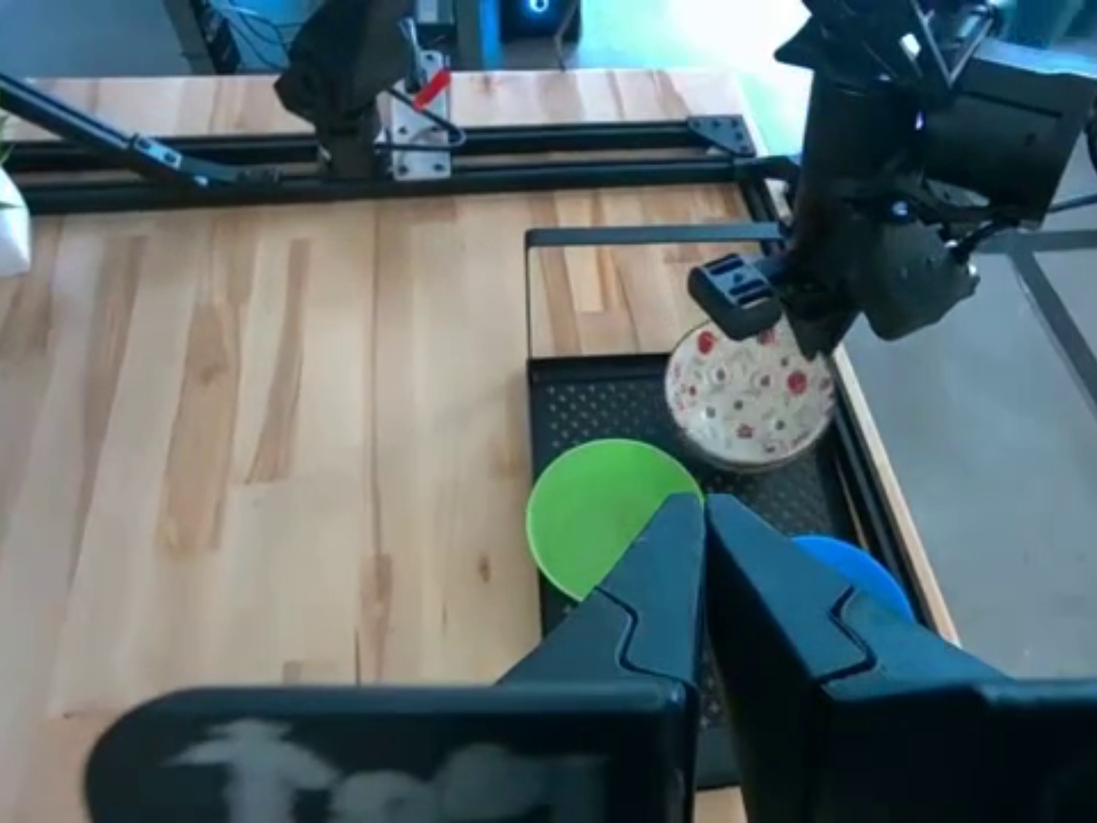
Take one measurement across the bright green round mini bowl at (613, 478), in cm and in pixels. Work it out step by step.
Real size ≈ 10.9 cm
Opposite edges: (536, 557), (658, 451)
Size in the image = √((658 − 536)² + (557 − 451)²) = 162 px
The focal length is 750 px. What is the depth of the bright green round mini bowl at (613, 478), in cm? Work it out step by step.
Distance from the camera = focal length × real size ÷ size in the image = 750 × 10.9 ÷ 162 = 50.5 cm
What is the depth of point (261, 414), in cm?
55.4
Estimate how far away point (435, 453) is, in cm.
55.2
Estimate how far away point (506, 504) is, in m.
0.54
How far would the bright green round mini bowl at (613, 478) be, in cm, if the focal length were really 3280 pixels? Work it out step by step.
Distance from the camera = focal length × real size ÷ size in the image = 3280 × 10.9 ÷ 162 = 220.7 cm
